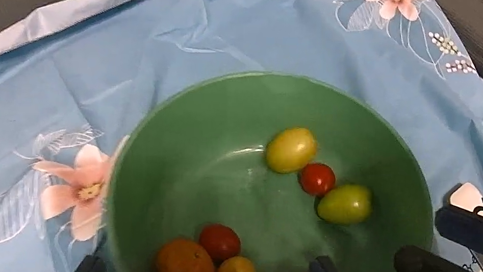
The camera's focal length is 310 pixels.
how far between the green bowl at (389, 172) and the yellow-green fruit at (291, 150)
About 3 inches.
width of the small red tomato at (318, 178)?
About 1 inch.
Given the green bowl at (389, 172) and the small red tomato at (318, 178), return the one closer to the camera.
The green bowl.
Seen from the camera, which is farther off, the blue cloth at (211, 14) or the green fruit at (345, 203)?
The blue cloth.
